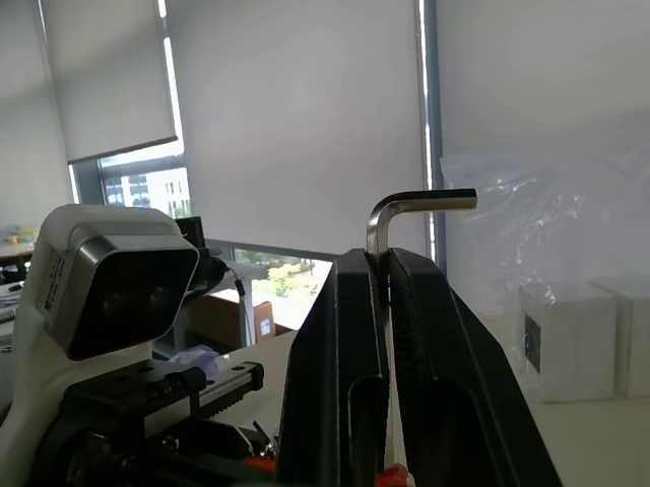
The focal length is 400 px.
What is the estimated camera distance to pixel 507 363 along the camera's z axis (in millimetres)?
62

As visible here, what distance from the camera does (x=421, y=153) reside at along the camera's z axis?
0.824m

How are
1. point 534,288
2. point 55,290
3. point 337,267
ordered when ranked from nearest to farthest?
1. point 337,267
2. point 55,290
3. point 534,288

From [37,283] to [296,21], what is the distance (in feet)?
3.322

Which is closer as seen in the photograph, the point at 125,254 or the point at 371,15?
the point at 125,254

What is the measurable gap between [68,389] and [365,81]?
2.863 ft

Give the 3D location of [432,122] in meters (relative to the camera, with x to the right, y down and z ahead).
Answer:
(0.227, -0.243, 0.803)

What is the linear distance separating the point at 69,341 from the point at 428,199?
0.371ft

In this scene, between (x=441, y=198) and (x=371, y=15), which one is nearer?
(x=441, y=198)

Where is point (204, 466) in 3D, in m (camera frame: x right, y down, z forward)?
(-0.034, 0.066, 0.116)

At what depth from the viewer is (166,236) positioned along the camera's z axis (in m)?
0.141

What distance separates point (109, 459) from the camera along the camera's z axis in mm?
117

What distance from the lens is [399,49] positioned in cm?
82.4

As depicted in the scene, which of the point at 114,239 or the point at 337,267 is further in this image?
the point at 114,239

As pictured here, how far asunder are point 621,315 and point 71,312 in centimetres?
50.4

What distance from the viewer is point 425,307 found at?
0.068 metres

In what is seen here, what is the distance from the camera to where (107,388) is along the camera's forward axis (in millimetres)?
130

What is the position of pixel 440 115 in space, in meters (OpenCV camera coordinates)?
(0.242, -0.257, 0.799)

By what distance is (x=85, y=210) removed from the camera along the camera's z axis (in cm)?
12.5

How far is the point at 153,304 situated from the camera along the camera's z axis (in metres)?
0.139

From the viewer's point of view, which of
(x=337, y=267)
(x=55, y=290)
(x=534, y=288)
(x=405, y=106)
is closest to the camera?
(x=337, y=267)

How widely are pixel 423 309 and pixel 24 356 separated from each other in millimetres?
127
